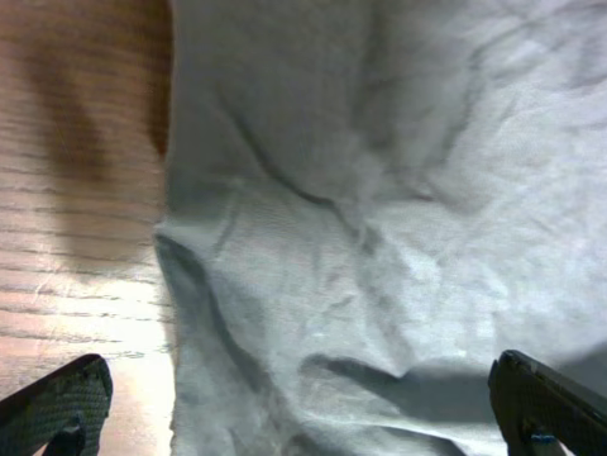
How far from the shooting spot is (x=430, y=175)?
165mm

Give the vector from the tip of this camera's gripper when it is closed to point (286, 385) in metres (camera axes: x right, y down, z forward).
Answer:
(-0.006, 0.030, 0.072)

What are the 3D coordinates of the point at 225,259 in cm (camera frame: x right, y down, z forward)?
(-2.9, 1.1, 15.1)

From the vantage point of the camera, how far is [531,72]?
165mm

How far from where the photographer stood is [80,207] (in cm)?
13.3

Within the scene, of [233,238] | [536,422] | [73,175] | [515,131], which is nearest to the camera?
[536,422]

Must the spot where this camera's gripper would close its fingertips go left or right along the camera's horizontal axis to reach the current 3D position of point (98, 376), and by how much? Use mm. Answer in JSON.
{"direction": "left", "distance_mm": 44}

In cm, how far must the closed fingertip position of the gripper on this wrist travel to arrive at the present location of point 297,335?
7.0

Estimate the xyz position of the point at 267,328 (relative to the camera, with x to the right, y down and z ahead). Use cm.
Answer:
(-1.4, 3.9, 16.1)

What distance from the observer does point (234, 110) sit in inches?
5.42

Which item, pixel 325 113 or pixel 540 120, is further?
pixel 540 120

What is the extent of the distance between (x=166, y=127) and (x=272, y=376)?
0.338 ft

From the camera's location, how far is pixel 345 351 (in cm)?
17.2

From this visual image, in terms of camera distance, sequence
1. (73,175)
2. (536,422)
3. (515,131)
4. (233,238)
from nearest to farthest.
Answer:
(536,422)
(73,175)
(233,238)
(515,131)

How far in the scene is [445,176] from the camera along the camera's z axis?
0.550ft

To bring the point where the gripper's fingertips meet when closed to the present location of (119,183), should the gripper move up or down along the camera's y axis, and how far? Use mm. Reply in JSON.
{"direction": "up", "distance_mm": 49}

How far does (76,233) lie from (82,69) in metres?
0.05

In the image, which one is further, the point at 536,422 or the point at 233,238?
the point at 233,238

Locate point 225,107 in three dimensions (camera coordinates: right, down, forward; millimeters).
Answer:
(-26, -40, 137)

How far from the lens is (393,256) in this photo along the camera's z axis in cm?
16.9

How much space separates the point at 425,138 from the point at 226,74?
0.08 metres

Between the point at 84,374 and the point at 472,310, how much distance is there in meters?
0.16

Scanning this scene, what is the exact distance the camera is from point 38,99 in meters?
0.12

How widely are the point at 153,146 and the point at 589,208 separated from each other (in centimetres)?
18.7

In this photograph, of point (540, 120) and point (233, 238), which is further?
point (540, 120)

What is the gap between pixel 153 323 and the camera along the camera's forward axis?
0.496 feet

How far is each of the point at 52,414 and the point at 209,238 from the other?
8.1cm
